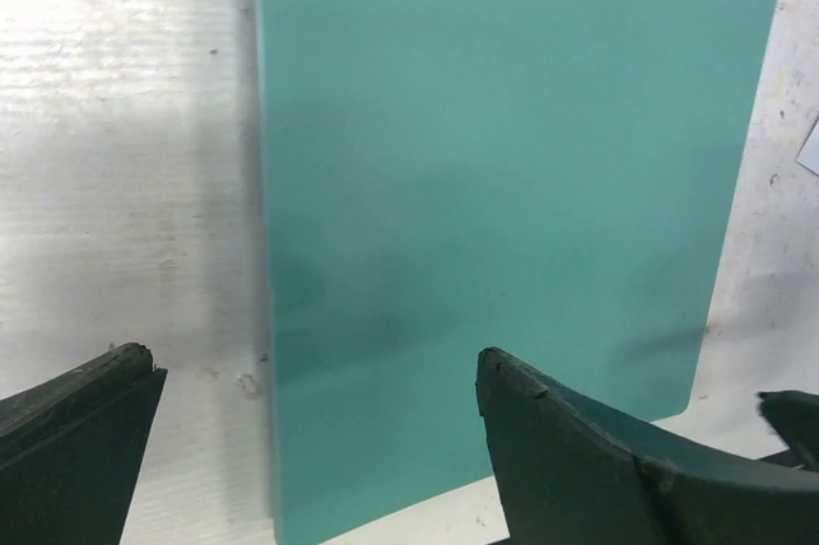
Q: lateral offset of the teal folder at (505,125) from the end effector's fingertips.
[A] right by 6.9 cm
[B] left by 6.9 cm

[A] right by 6.9 cm

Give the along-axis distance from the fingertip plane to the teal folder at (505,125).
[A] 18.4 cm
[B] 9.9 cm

[B] 9.9 cm

